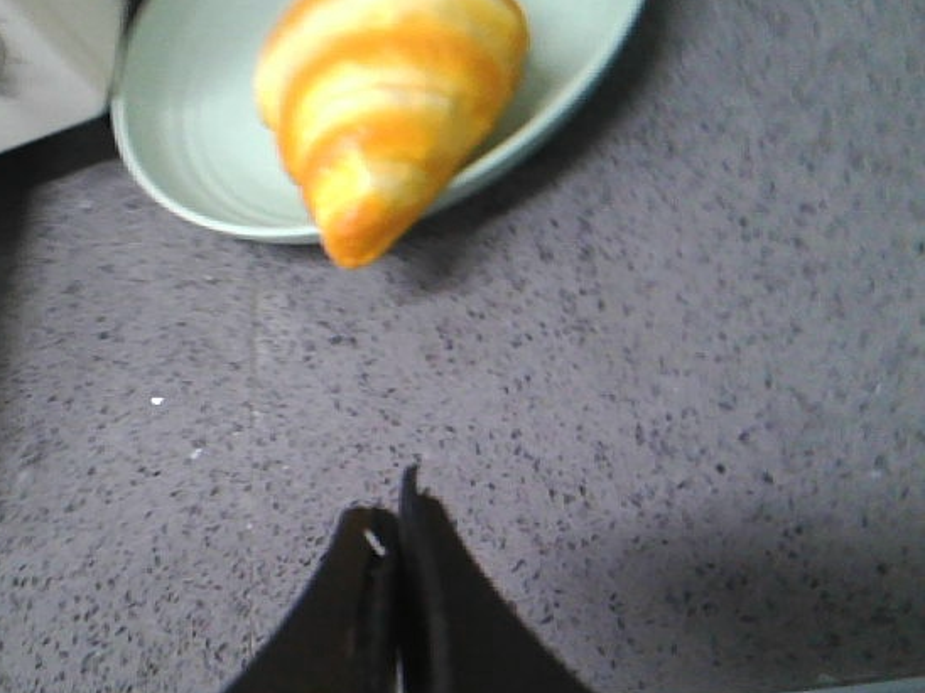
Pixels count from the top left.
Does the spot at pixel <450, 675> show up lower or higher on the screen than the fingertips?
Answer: The spot at pixel <450, 675> is lower in the picture.
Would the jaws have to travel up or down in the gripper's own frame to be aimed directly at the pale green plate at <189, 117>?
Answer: It's up in the gripper's frame.
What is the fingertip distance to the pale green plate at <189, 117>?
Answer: I estimate 24.5 centimetres.
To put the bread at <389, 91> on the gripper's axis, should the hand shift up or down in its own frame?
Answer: It's up in the gripper's frame.
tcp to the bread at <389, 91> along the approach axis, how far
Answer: Approx. 12.6 centimetres.
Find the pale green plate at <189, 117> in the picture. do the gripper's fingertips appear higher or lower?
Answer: In the picture, the gripper's fingertips appear lower than the pale green plate at <189, 117>.
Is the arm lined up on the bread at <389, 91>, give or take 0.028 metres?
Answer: Nope
